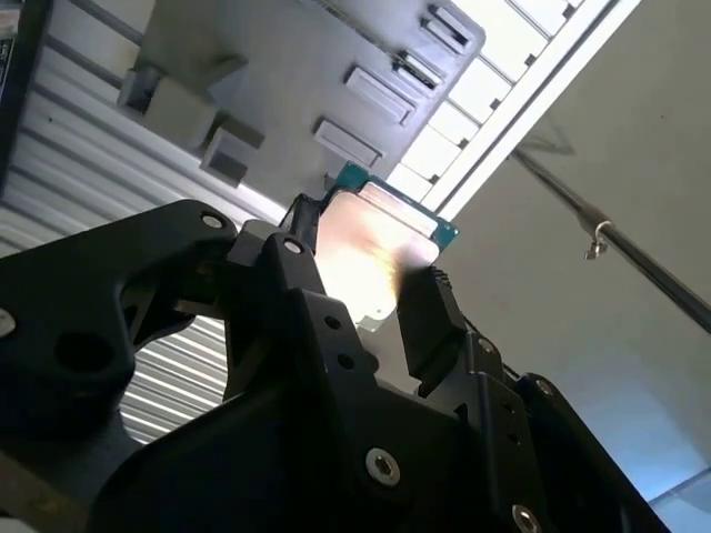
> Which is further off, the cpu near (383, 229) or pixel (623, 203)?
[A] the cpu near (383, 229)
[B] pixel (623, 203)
[B]
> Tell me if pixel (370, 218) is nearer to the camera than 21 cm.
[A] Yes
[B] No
[A]
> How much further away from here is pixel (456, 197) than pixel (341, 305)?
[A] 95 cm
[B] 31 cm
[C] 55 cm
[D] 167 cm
[B]
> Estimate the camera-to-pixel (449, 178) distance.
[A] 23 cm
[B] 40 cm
[B]
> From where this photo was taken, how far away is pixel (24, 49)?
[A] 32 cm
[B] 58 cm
[A]
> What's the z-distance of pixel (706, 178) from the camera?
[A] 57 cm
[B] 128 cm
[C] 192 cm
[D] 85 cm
[B]
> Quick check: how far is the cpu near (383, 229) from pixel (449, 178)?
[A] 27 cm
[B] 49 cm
[A]
